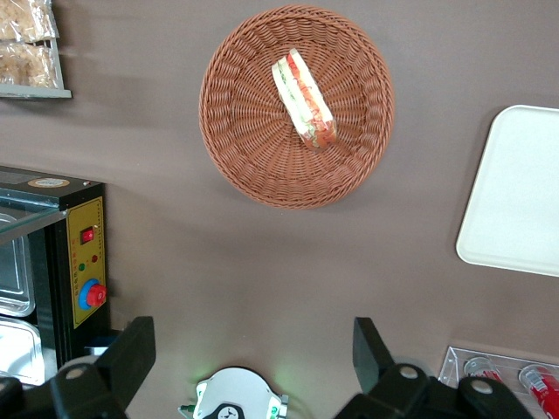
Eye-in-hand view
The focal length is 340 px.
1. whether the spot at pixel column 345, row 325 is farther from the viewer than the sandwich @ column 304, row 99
Yes.
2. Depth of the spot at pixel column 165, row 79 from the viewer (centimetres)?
57.0 cm.
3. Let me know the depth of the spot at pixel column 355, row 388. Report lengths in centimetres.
70.5 cm.
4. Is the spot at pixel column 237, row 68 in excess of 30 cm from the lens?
Yes.
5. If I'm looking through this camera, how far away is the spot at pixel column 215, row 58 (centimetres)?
50.0 cm.
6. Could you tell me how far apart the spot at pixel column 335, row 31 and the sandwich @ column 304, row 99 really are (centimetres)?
11.7 cm.
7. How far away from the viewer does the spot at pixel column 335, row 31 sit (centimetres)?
47.4 cm.
